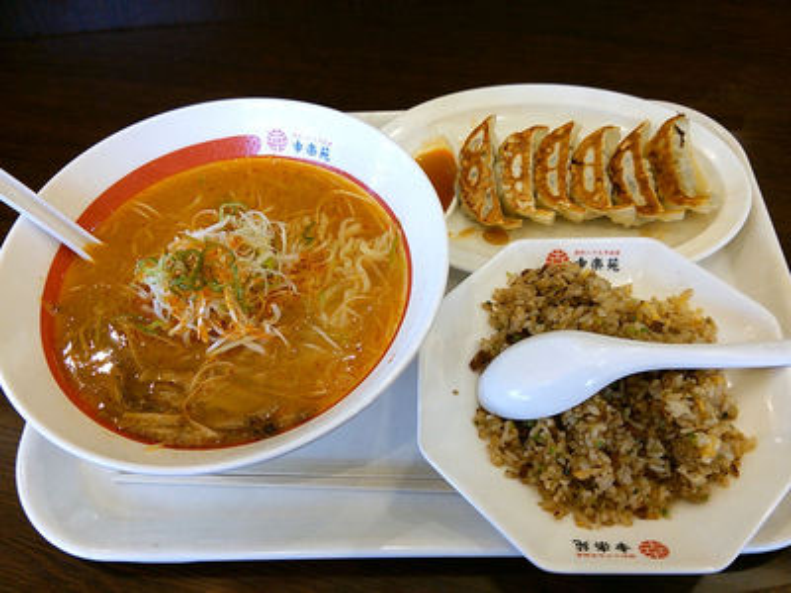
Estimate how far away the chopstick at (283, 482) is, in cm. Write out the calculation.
Edges: (114, 475), (450, 486)
Actual span ≈ 16.7 cm
Span in pixels = √((450 − 114)² + (486 − 475)²) = 336 px
Focal length ≈ 690 px
Depth = focal length × actual span ÷ span in pixels = 690 × 16.7 ÷ 336 = 34.3 cm
